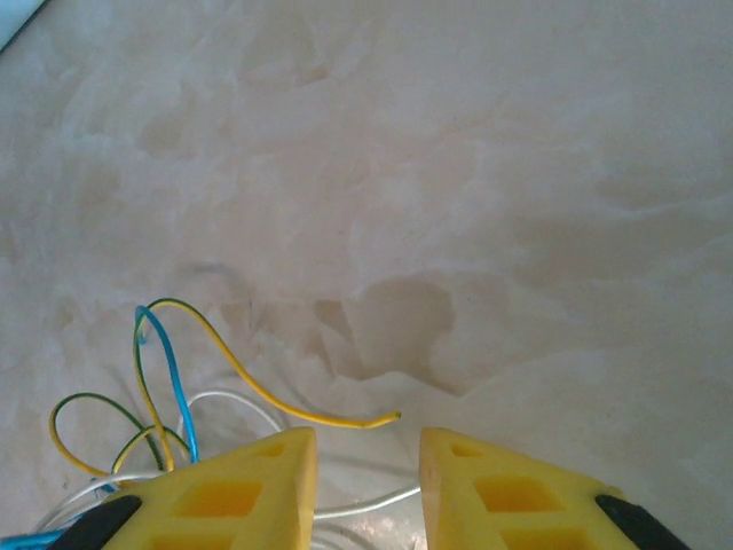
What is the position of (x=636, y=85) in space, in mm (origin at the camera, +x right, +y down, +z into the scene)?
(55, -40, 91)

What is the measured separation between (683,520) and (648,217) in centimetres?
5.7

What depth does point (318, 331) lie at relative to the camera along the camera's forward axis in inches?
4.90

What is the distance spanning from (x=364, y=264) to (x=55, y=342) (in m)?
0.15

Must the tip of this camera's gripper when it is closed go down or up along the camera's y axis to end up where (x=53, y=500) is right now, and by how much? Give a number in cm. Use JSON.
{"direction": "down", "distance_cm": 5.4}

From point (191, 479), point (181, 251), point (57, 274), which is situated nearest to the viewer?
point (191, 479)

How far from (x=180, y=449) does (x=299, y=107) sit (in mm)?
115

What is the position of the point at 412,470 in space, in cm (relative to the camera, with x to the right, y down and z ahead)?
(1.1, 4.6, 10.9)

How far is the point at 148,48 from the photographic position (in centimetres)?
17.1

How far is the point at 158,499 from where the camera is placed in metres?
0.06

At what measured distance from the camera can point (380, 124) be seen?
0.12 metres

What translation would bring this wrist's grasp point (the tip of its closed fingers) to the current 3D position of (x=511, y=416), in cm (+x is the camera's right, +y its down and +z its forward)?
(3.1, -0.5, 0.5)

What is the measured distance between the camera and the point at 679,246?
8.6 centimetres

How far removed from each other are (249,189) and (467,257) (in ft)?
0.24

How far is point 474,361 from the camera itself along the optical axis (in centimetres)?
10.3

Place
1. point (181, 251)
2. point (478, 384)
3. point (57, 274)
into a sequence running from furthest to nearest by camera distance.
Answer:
1. point (57, 274)
2. point (181, 251)
3. point (478, 384)

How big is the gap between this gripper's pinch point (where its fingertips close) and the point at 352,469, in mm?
28

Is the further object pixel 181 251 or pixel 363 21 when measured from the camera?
pixel 181 251

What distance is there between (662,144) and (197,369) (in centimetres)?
13.9

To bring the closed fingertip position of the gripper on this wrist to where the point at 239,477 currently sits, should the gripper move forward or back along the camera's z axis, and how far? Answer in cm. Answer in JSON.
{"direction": "back", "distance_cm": 2.3}

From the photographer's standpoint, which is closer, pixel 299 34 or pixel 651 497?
pixel 651 497

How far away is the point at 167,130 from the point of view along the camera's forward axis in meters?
0.16

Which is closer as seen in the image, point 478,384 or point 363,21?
point 478,384

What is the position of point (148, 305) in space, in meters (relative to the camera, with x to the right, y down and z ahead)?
(-0.078, 0.009, 0.161)

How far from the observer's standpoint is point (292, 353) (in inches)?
5.05

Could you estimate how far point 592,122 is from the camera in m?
0.10

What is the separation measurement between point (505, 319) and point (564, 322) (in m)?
0.01
